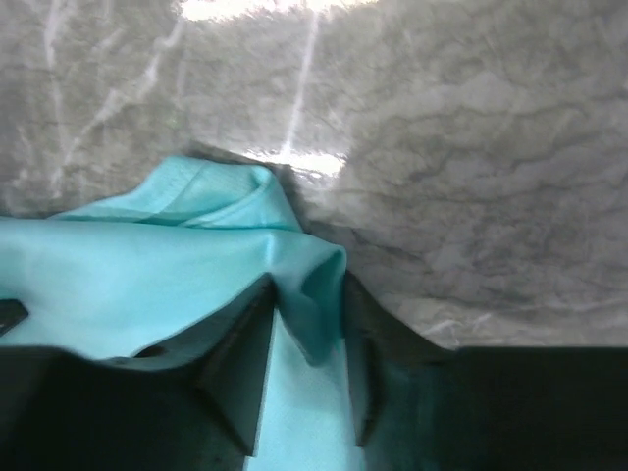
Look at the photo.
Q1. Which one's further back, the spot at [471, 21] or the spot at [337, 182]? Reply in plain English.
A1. Of the spot at [471, 21] and the spot at [337, 182], the camera is farther from the spot at [337, 182].

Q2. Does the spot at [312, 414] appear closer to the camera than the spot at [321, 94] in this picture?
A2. no

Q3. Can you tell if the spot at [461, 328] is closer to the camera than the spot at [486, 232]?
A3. no

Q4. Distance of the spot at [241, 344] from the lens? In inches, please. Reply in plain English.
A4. From the viewpoint of this photo, the spot at [241, 344] is 3.5 in away.

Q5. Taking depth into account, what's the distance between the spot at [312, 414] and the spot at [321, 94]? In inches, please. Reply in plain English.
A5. A string stretched from the spot at [312, 414] to the spot at [321, 94] would measure 4.9 in.

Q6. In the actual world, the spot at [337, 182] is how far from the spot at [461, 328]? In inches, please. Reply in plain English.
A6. A string stretched from the spot at [337, 182] to the spot at [461, 328] would measure 2.9 in.

